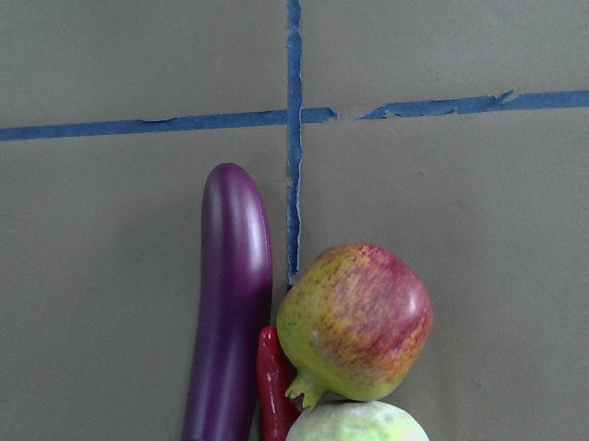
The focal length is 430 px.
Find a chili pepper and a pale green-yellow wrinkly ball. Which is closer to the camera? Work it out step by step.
Chili pepper: pixel (281, 411), depth ≈ 22.6 cm
Pale green-yellow wrinkly ball: pixel (338, 420), depth ≈ 20.0 cm
Comparison: 20.0 < 22.6
Closer: pale green-yellow wrinkly ball
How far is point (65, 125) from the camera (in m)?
0.31
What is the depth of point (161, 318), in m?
0.28
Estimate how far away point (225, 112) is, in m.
0.29
